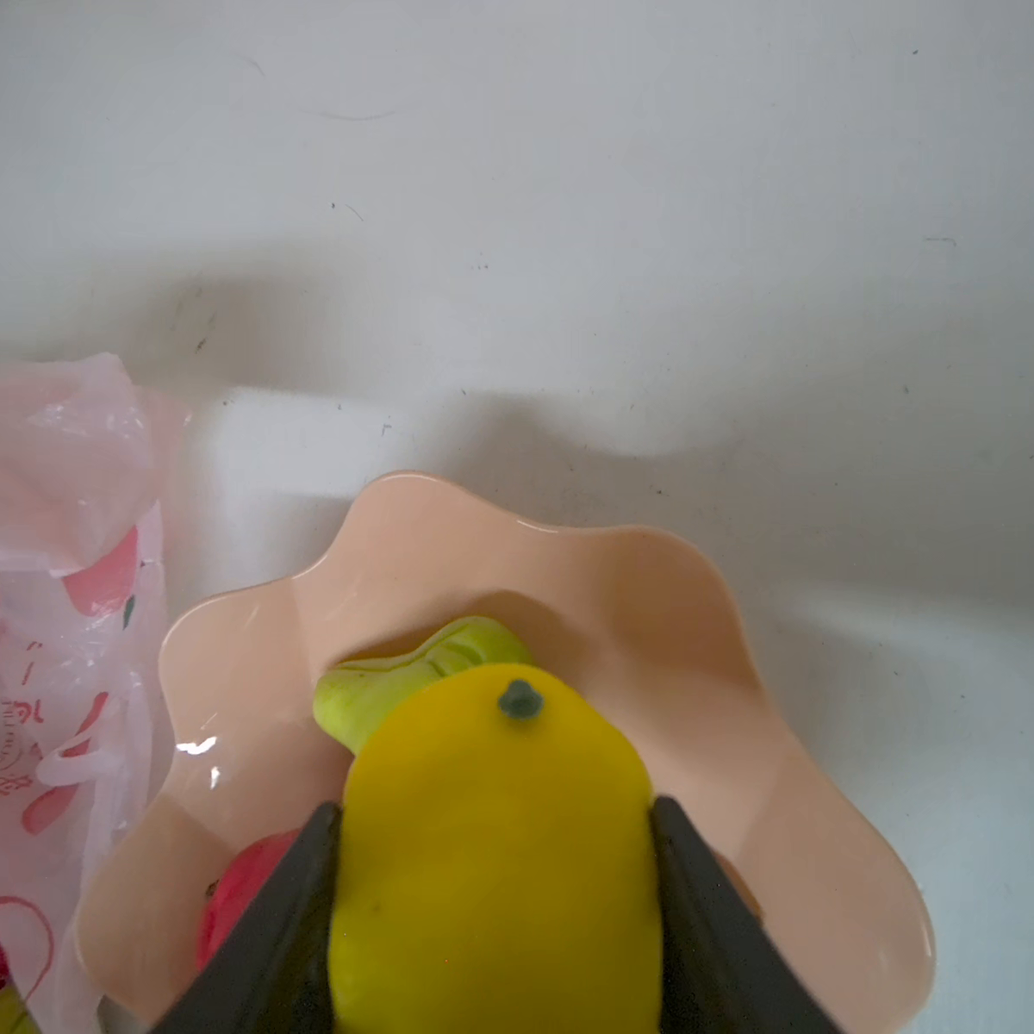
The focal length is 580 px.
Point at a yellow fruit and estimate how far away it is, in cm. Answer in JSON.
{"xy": [497, 913], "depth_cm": 7.1}
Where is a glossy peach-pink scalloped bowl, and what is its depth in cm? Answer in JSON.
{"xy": [618, 605], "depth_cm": 18.7}
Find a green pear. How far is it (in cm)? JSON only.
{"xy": [365, 687], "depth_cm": 19.7}
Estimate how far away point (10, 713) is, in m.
0.300
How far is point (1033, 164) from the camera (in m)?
0.222
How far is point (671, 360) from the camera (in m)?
0.245
